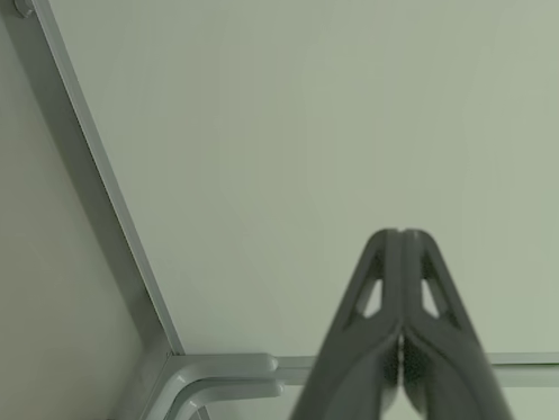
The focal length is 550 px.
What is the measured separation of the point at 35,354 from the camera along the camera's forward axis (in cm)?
76.0

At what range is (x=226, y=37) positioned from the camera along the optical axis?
657 mm

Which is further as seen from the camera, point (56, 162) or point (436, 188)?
point (56, 162)

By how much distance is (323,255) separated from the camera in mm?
806

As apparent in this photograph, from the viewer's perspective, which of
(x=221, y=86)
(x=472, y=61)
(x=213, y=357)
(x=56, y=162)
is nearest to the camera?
(x=472, y=61)

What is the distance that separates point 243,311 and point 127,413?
261 millimetres

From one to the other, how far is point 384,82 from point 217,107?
0.691ft

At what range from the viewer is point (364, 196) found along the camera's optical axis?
0.733m

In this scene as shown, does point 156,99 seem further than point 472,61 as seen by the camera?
Yes

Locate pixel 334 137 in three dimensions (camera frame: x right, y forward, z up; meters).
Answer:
(0.071, 0.696, 0.092)

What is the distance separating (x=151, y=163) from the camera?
2.554 feet

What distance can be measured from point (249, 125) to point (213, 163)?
7.9cm

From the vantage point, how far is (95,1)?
670 millimetres

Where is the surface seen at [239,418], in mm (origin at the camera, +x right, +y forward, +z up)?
(-74, 1066, -395)

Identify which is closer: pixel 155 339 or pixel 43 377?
pixel 43 377

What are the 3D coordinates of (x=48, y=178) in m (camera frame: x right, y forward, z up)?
(-0.303, 0.799, 0.042)

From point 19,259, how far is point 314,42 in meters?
0.451

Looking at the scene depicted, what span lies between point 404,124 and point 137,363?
0.630 meters

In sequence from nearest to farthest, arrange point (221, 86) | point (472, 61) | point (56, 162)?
point (472, 61) < point (221, 86) < point (56, 162)

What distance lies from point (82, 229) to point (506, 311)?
2.113 feet

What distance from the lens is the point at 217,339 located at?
952 mm

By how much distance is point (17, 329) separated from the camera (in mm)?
733

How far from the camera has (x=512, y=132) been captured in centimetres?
63.5
